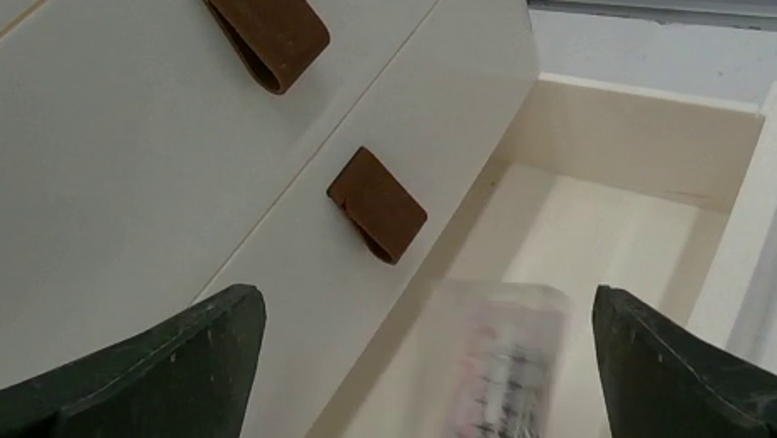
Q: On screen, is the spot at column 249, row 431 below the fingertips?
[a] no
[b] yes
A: b
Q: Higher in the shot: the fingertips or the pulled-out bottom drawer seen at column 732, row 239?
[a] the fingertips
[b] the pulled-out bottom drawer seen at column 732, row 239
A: b
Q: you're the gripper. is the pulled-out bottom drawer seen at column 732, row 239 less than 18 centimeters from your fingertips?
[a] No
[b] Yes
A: b
